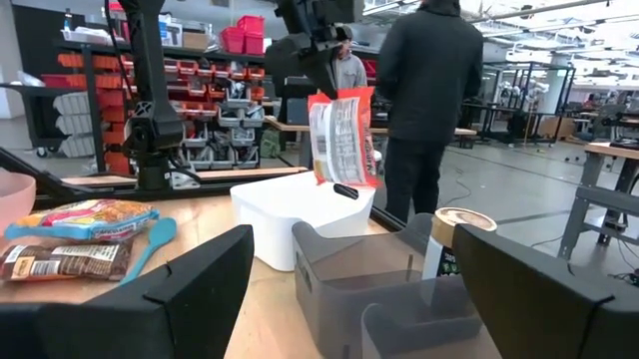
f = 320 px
Q1. how much to nudge the hand left or right for the translucent grey bin located at <357, 272>
In inches, please.
A1. right: 1.4 in

Q2. how much to nudge the hand left or right for the brown lid
In inches, please.
A2. right: 5.3 in

Q3. In the camera on the hand, the translucent grey bin located at <357, 272> is how much up or down from the gripper center line in inches?
A3. down: 7.8 in

Q4. Determine the axial distance between the fingertips and the brown lid. In inches, please.
A4. 8.1 in

